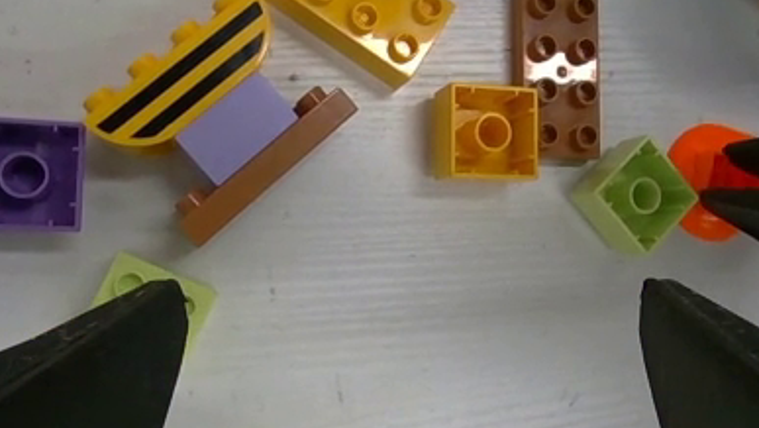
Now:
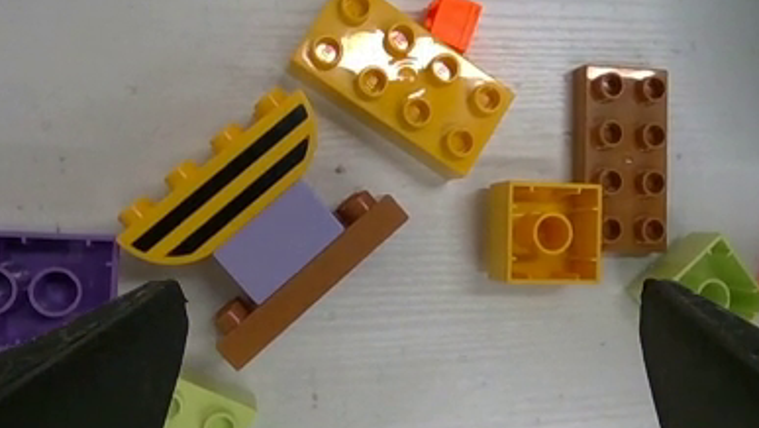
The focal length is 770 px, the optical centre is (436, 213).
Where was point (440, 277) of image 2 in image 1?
[389, 180]
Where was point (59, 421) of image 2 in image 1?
on the gripper
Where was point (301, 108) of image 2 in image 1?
[256, 6]
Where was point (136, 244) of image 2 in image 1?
[101, 125]
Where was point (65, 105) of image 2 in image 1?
[31, 9]
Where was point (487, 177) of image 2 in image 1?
[432, 88]
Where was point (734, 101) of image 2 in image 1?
[660, 25]
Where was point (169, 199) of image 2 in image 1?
[132, 84]
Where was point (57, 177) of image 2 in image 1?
[23, 77]
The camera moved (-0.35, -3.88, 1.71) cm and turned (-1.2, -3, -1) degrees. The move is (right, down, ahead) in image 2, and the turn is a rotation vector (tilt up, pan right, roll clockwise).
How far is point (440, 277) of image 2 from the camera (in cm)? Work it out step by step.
Same point in image 1: (389, 180)
Lens distortion: small
Corrected for the turn = (389, 180) rotated by (1.2, 3, 1) degrees = (430, 163)
Parallax in y = 163 - 277 = -114 px
Pixels from centre = 163 - 213 = -50 px
Depth = (focal length * move down - pixels from centre * move ahead) / parallax = (770 * (-3.88) - (-50) * 1.71) / (-114) = (-2987.6 - (-85.5)) / (-114) = -2902.1 / (-114) = 25.5 cm
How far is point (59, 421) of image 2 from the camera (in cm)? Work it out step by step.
Same point in image 1: it moves with the camera, so can't triangulate
Depth: about 10.3 cm
